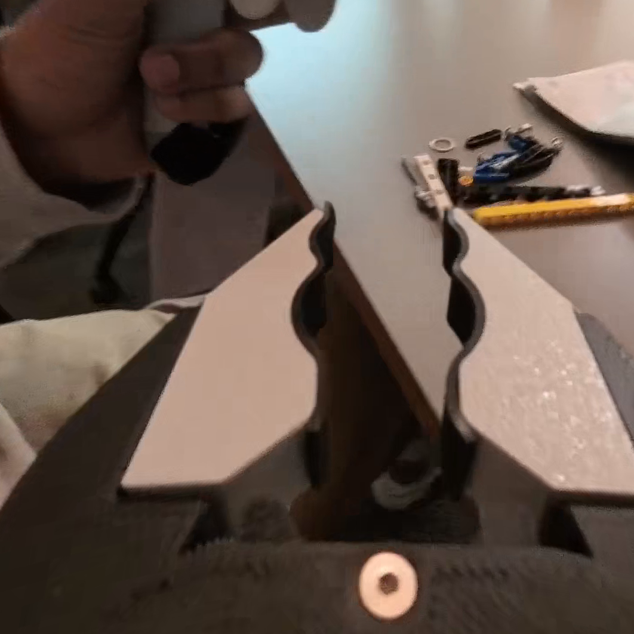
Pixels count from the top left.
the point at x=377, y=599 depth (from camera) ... 0.055 meters
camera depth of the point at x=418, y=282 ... 0.243 meters
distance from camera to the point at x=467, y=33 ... 0.440 meters
